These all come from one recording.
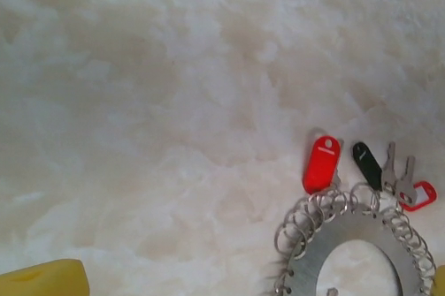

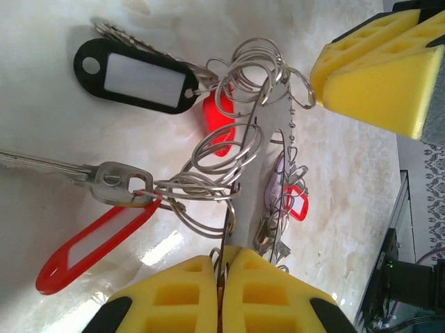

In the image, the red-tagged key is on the left.
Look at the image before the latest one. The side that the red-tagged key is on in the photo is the right.
